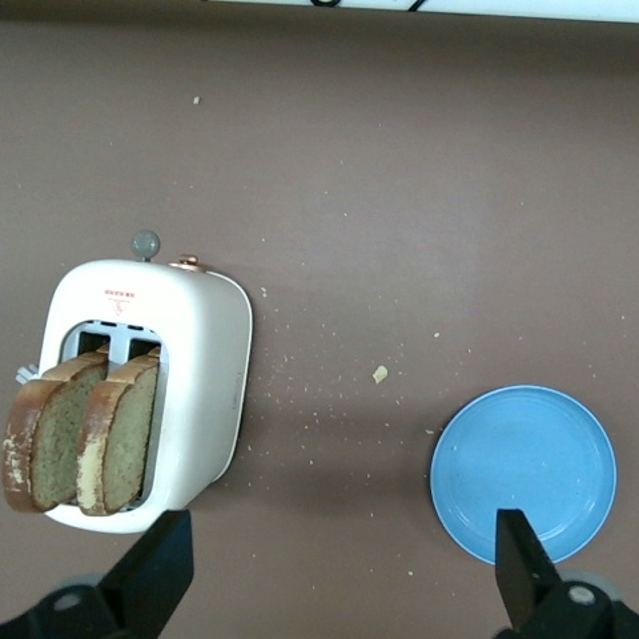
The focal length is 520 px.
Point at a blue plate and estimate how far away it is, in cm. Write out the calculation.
Location: (526, 449)
Opposite edges: (431, 474), (615, 474)
Size in pixels = 615 - 431 = 184 px
Physical size ~ 19.6 cm
Distance = focal length * physical size / size in pixels = 520 * 19.6 / 184 = 55.4 cm
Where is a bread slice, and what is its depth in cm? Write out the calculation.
Location: (47, 412)
Opposite edges: (27, 511), (65, 362)
Size in pixels = sqrt((65 - 27)**2 + (511 - 362)**2) = 154 px
Physical size ~ 10.5 cm
Distance = focal length * physical size / size in pixels = 520 * 10.5 / 154 = 35.5 cm
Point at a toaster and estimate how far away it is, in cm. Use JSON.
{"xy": [132, 306], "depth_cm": 40.5}
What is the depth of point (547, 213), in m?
0.561
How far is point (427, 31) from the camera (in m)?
0.557
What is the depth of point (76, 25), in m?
0.560
